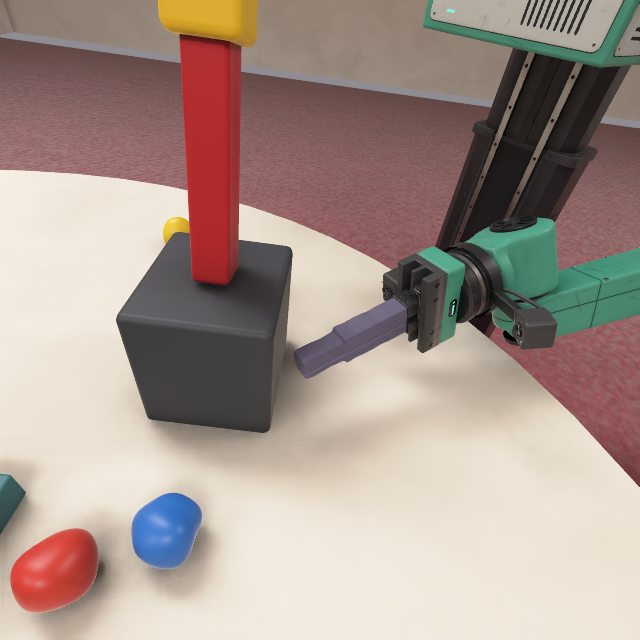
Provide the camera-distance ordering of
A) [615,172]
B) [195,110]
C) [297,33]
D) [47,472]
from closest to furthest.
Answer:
[195,110], [47,472], [615,172], [297,33]

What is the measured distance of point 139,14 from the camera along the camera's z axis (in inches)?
190.01

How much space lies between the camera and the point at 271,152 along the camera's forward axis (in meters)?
2.90

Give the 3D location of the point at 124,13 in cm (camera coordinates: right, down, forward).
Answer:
(-242.3, -379.9, 482.9)

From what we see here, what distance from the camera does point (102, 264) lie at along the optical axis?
486mm

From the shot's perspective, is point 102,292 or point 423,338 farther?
point 102,292

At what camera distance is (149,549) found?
0.23 metres

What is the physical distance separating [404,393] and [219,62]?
31.0 centimetres

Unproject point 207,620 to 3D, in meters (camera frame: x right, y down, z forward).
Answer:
(-0.069, 0.185, 0.239)

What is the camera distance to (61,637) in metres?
0.23

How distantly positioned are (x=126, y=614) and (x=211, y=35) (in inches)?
13.26

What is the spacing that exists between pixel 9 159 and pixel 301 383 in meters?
2.88

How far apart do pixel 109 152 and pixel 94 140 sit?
24.8cm

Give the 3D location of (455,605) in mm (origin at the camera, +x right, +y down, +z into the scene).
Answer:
(90, 190, 260)

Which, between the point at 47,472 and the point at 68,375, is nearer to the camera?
the point at 47,472

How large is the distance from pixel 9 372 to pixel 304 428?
0.898 ft

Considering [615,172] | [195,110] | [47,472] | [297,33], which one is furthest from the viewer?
[297,33]

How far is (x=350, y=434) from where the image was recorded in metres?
0.35

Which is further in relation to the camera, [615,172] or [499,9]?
[615,172]

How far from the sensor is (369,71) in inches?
199.55

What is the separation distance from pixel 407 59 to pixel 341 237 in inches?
164.45

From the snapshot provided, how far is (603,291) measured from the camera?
36.9cm

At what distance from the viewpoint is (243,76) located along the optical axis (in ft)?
15.17
